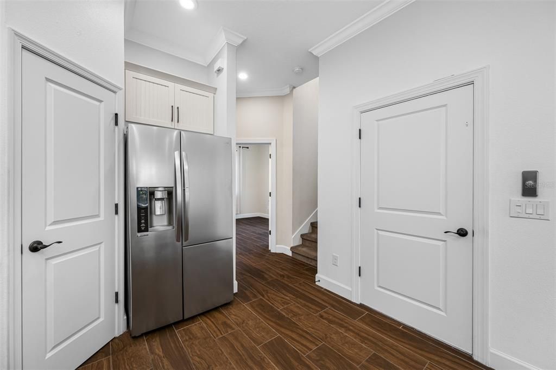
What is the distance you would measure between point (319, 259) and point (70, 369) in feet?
7.84

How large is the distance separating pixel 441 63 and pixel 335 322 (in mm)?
2406

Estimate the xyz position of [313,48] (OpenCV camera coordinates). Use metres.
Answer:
(0.44, -1.71, 2.82)

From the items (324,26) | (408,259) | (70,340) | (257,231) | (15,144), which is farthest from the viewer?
(257,231)

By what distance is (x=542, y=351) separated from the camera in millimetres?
1403

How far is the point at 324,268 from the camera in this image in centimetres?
283

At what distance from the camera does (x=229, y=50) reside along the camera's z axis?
2605 mm

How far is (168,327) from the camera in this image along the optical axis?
6.66 ft

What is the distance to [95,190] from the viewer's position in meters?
1.71

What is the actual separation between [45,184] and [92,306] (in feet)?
3.18

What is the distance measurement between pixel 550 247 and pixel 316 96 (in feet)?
12.5

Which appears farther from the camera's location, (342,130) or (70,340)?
(342,130)

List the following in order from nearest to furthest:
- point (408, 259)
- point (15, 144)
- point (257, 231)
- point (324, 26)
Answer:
point (15, 144)
point (408, 259)
point (324, 26)
point (257, 231)

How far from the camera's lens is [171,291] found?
2020mm

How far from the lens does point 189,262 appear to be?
2111 millimetres

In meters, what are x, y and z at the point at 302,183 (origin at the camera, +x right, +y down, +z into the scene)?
(0.46, -0.03, 4.23)

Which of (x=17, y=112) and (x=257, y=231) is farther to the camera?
(x=257, y=231)

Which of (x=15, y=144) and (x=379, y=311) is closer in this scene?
(x=15, y=144)

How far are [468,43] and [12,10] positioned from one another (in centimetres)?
288

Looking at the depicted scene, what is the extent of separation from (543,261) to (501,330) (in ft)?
1.82

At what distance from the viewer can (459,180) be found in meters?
1.74

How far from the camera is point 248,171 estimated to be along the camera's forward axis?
8352 mm

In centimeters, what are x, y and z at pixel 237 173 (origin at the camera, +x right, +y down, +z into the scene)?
(-145, -41, 796)
